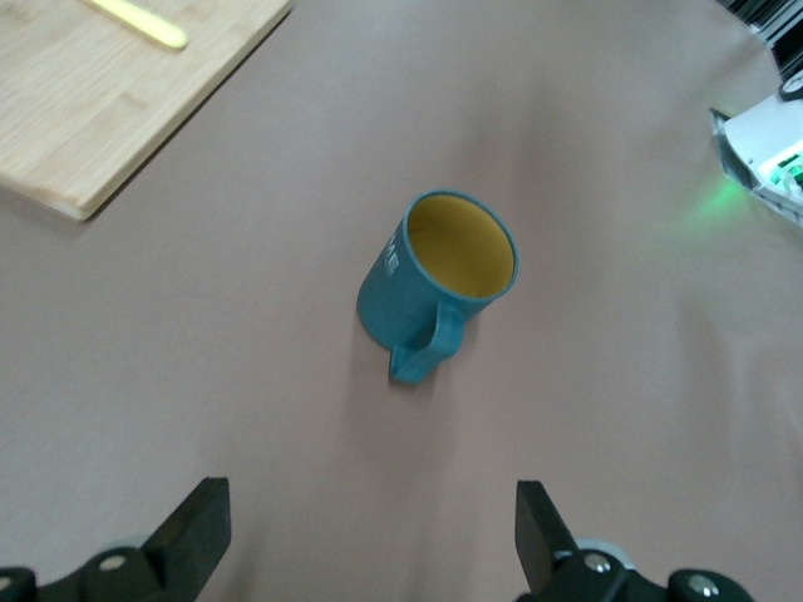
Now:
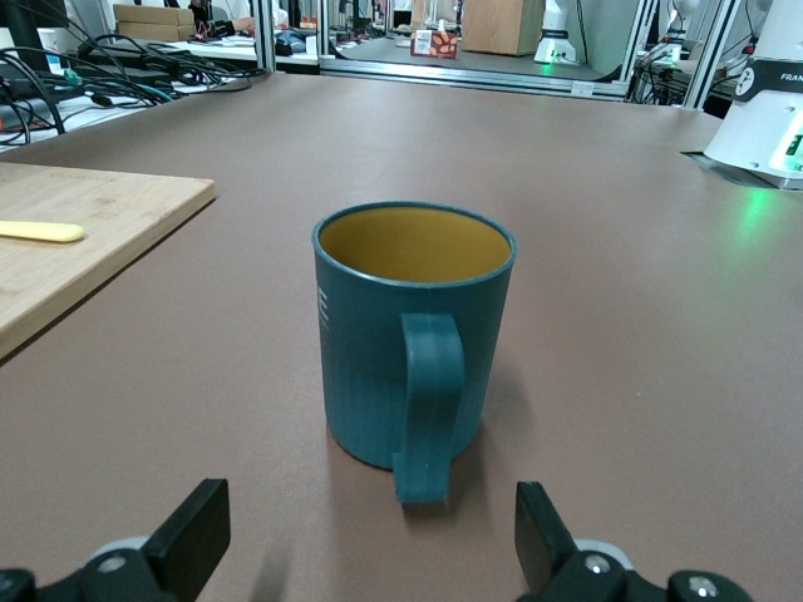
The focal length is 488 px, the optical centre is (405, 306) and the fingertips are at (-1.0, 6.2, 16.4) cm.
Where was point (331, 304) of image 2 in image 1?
[399, 271]
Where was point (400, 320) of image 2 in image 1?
[437, 306]
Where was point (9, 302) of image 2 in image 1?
[140, 117]
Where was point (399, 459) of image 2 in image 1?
[400, 351]
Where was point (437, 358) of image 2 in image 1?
[448, 341]
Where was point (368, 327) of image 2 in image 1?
[416, 296]
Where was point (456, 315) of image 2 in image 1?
[466, 311]
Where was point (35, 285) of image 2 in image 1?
[157, 101]
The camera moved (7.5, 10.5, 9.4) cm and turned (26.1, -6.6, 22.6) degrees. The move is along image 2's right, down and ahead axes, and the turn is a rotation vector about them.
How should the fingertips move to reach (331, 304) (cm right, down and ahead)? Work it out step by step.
Same point in image 1: (399, 271)
Lens distortion: small
With the camera's turn undone = (399, 271) rotated by (-26.1, 6.6, -22.6) degrees = (489, 491)
Shift in y = 491 - 304 = 187 px
Pixels from centre = 491 - 306 = 185 px
Depth = (focal length * move down - pixels from centre * move ahead) / shift = (488 * 10.5 - 185 * 9.4) / 187 = (5124 - 1739) / 187 = 3385 / 187 = 18.1 cm
Right of the camera = (x - centre x) * depth / focal length = (331 - 405) * 18.1 / 488 = -2.7 cm
Down from the camera = (y - centre y) * depth / focal length = (304 - 306) * 18.1 / 488 = -0.1 cm
Offset = (right, down, depth) - fingertips = (-2.7, -0.1, 18.1) - (-1.0, 6.2, 16.4) = (-1.7, -6.3, 1.7) cm
Between the fingers? no
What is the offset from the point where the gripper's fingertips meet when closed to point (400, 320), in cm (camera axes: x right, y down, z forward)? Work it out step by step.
Same point in image 1: (437, 306)
Lens distortion: small
With the camera's turn undone = (437, 306) rotated by (-26.1, 6.6, -22.6) degrees = (545, 514)
Shift in y = 514 - 320 = 194 px
Pixels from centre = 514 - 306 = 208 px
Depth = (focal length * move down - pixels from centre * move ahead) / shift = (488 * 10.5 - 208 * 9.4) / 194 = (5124 - 1955.2) / 194 = 3168.8 / 194 = 16.3 cm
Right of the camera = (x - centre x) * depth / focal length = (400 - 405) * 16.3 / 488 = -0.2 cm
Down from the camera = (y - centre y) * depth / focal length = (320 - 306) * 16.3 / 488 = 0.5 cm
Offset = (right, down, depth) - fingertips = (-0.2, 0.5, 16.3) - (-1.0, 6.2, 16.4) = (0.8, -5.7, -0.1) cm
Between the fingers? no
